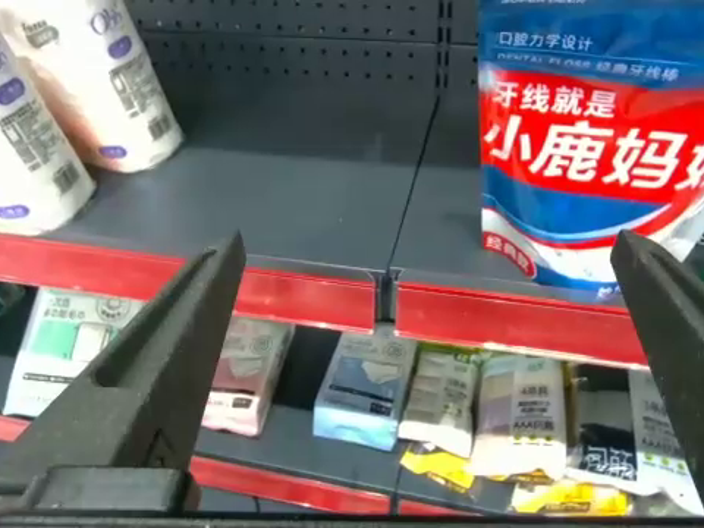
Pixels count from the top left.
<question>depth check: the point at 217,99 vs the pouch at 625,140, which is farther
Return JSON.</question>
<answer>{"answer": "point at 217,99"}</answer>
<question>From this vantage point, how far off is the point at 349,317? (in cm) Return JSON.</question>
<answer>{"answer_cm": 34.0}</answer>
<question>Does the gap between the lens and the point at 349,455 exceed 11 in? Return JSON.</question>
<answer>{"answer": true}</answer>
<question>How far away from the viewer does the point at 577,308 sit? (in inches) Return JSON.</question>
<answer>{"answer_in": 11.5}</answer>
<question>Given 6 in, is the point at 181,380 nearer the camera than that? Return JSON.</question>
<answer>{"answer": true}</answer>
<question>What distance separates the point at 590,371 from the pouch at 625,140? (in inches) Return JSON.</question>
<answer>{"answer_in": 18.1}</answer>
